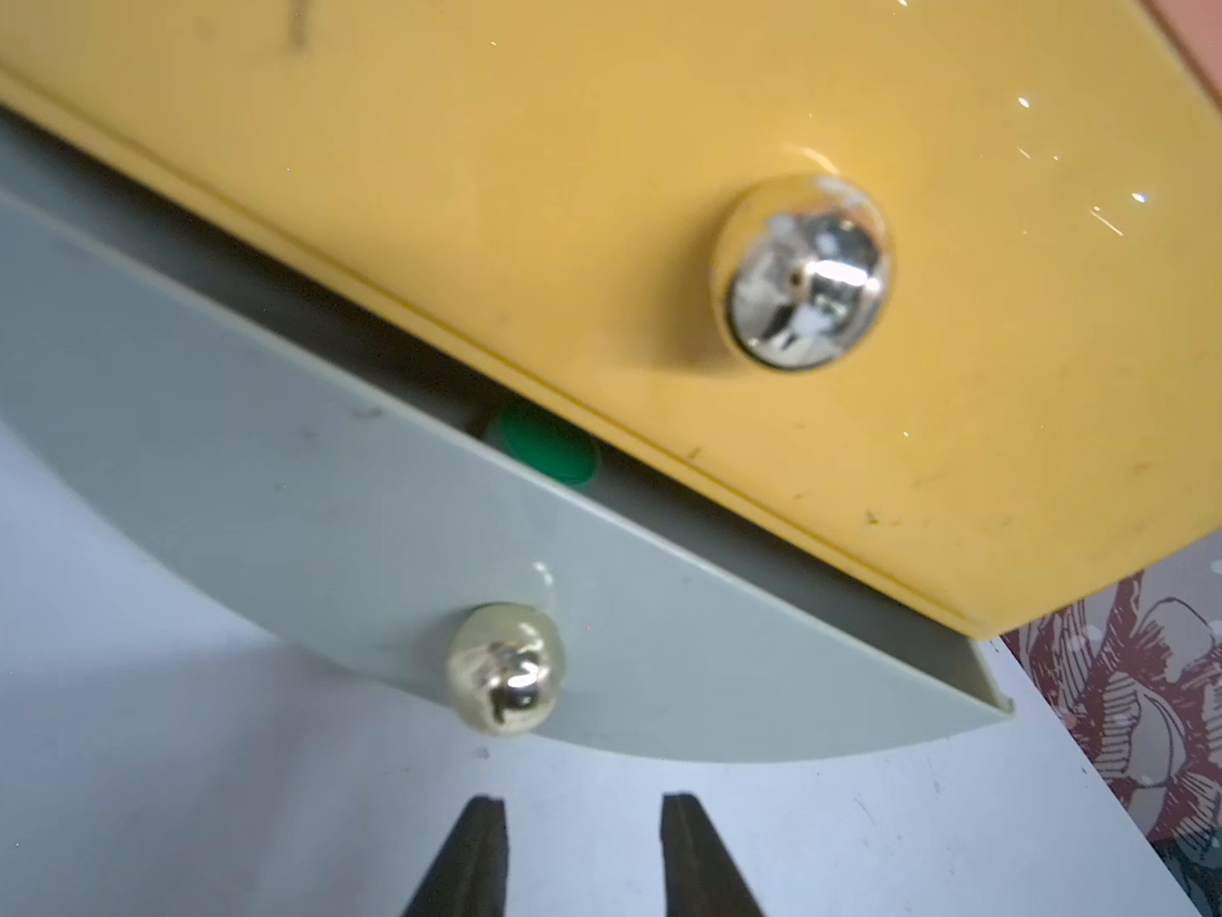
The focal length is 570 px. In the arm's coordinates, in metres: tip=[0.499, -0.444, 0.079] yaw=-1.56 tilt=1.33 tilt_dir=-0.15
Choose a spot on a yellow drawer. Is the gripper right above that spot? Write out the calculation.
Yellow drawer: pixel (1124, 353)
Spot straight below the gripper: (445, 906)
Gap right in the image ≈ 0.027 m
Gap up in the image ≈ 0.032 m
Image right, in the arm's axes = (cos(yaw), sin(yaw)) = (cos(-1.56), sin(-1.56)) = (0.011, -1.000)
Image up, in the arm's axes = (-sin(yaw), cos(yaw)) = (1.000, 0.011)
Move = gap right · image right + gap up · image up = 0.027 · (0.011, -1.000) + 0.032 · (1.000, 0.011) = (0.032, -0.027) m
Target = tip + move = (0.499, -0.444) + (0.032, -0.027) = (0.531, -0.471) m
Length of the move = √(0.032² + (-0.027)²) = 0.042 m
Lined up (within 0.02 m)? 0.042 ≥ 0.02, so no
